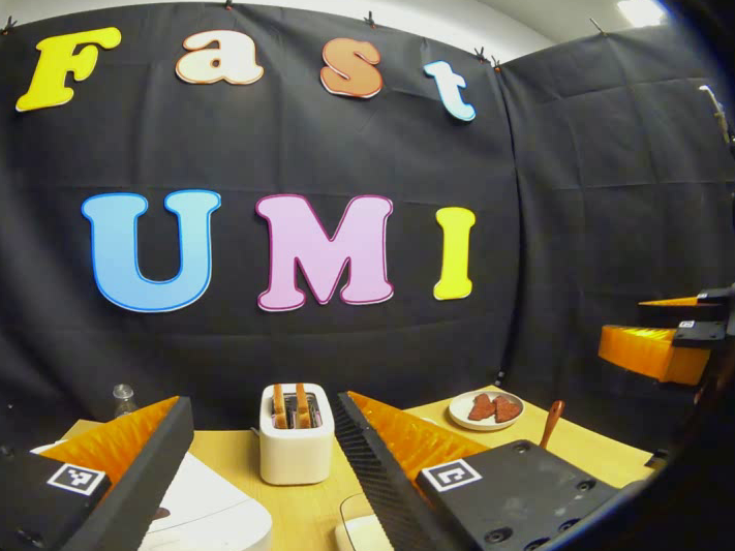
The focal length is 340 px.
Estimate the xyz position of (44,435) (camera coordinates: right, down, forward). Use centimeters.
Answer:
(-77.3, 54.1, 46.1)

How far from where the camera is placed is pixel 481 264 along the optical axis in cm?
103.0

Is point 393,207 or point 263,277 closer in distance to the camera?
point 263,277

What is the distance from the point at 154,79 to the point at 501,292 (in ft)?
4.177

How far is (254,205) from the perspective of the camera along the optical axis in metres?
0.715

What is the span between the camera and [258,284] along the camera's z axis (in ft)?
2.379

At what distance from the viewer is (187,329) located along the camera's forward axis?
25.66 inches

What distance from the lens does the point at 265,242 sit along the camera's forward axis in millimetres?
729

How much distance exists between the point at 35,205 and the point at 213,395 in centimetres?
69.0

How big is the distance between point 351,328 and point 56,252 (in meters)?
0.753

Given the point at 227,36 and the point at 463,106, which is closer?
the point at 227,36

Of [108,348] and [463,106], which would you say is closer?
[108,348]

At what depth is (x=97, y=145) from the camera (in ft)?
1.706

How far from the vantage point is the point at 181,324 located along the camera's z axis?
25.38 inches

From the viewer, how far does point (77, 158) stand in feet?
1.631

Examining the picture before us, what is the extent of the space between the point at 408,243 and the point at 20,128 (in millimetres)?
1120

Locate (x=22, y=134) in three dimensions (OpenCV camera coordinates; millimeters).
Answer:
(-816, -398, 400)

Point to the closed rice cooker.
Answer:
(203, 531)
